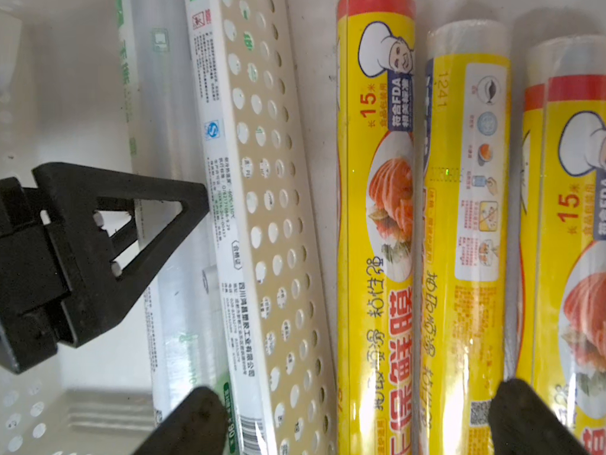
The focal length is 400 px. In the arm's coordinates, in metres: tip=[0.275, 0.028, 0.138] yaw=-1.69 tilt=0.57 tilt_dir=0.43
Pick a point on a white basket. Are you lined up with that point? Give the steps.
White basket: pixel (23, 441)
Going straight down, the gripper lands at: (416, 293)
Offset right in the image ≈ -0.285 m
Offset up in the image ≈ -0.124 m
Image right, in the arm's axes = (cos(yaw), sin(yaw)) = (cos(-1.69), sin(-1.69)) = (-0.119, -0.993)
Image up, in the arm's axes = (-sin(yaw), cos(yaw)) = (0.993, -0.119)
Move = offset right · image right + offset up · image up = -0.285 · (-0.119, -0.993) + (-0.124) · (0.993, -0.119) = (-0.089, 0.298) m
Target = tip + move = (0.275, 0.028) + (-0.089, 0.298) = (0.186, 0.326) m
Distance to move = √((-0.089)² + 0.298²) = 0.311 m
Lined up (within 0.02 m)? 0.311 ≥ 0.02, so no
